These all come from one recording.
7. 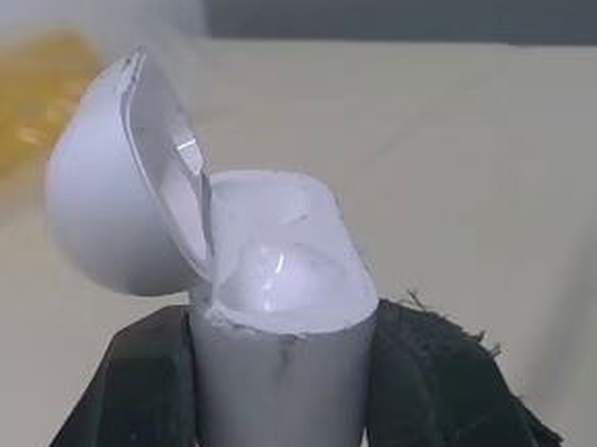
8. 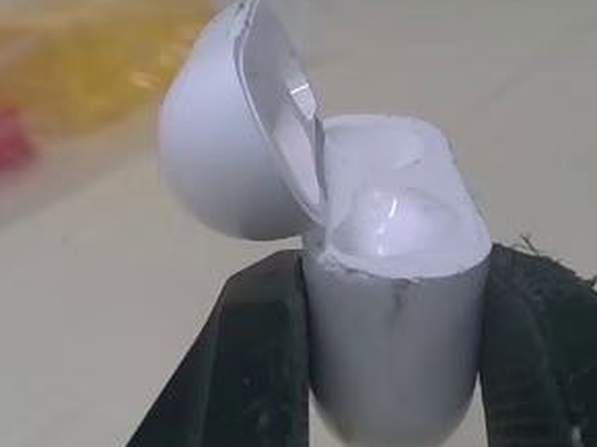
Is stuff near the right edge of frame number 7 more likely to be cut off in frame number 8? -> yes
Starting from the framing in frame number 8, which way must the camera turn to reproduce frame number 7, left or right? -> right
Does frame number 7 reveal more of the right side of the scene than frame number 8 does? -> yes
